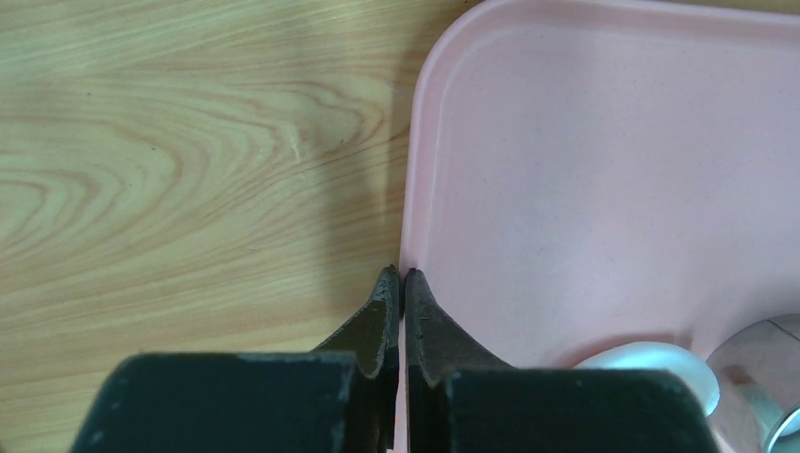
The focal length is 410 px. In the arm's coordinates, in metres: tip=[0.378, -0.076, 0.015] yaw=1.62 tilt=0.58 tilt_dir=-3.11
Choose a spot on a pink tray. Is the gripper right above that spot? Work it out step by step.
Pink tray: pixel (613, 142)
Going straight down, the gripper lands at: (403, 272)
Gap right in the picture: about 0.072 m
Gap up in the picture: about 0.050 m
Picture right, in the arm's axes = (cos(yaw), sin(yaw)) = (cos(1.62), sin(1.62)) = (-0.049, 0.999)
Picture up, in the arm's axes = (-sin(yaw), cos(yaw)) = (-0.999, -0.049)
Move = gap right * picture right + gap up * picture up = 0.072 * (-0.049, 0.999) + 0.050 * (-0.999, -0.049) = (-0.053, 0.069) m
New position = tip + move = (0.378, -0.076) + (-0.053, 0.069) = (0.325, -0.007) m
Distance to move = sqrt((-0.053)^2 + 0.069^2) = 0.087 m
Lined up (within 0.02 m)? 0.087 >= 0.02, so no
